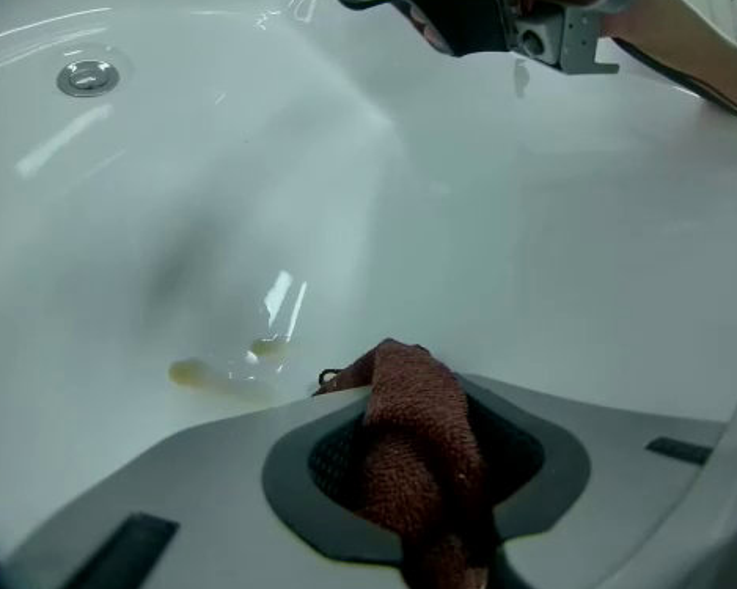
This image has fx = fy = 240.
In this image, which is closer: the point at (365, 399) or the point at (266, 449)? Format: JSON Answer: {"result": "point at (266, 449)"}
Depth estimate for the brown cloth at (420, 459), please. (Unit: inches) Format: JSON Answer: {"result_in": 2.9}
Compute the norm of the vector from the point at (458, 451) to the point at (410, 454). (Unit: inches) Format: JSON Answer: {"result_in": 0.6}
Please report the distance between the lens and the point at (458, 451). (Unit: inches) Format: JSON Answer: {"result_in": 2.7}
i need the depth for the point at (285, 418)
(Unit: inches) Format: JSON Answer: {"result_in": 3.1}
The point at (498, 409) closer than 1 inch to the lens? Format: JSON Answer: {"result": false}
